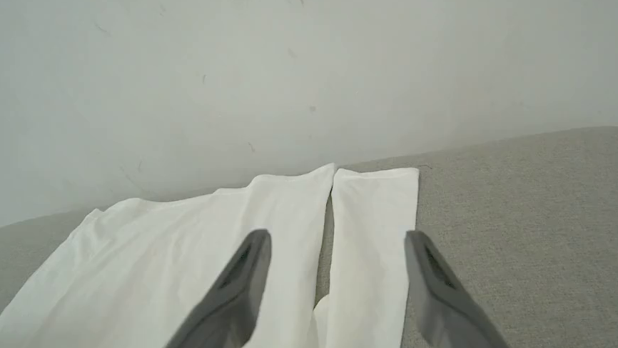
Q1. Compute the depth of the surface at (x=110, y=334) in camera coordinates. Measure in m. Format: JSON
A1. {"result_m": 0.315}

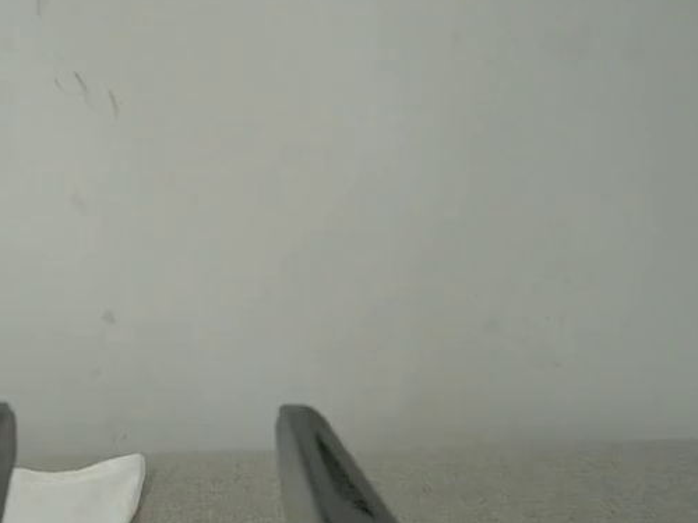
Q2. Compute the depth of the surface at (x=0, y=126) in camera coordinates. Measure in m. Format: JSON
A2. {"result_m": 0.419}

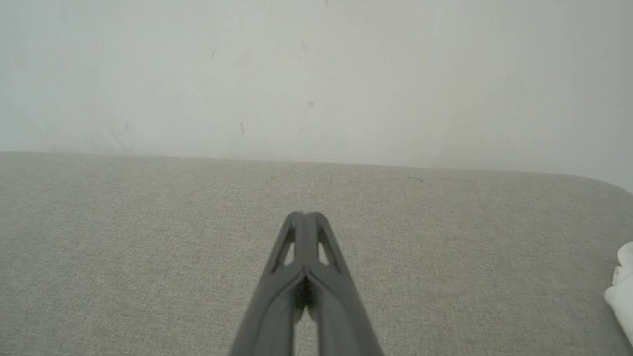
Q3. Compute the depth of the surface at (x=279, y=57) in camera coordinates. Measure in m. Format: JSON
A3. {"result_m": 0.521}

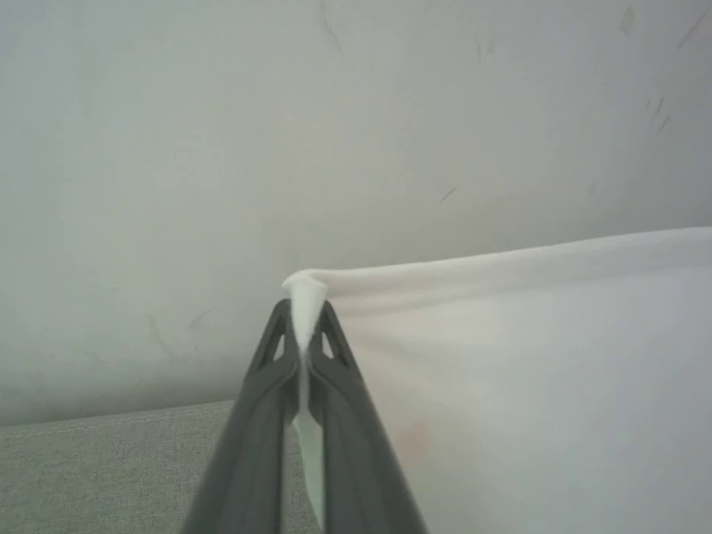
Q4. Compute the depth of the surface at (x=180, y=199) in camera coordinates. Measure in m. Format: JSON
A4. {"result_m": 0.252}

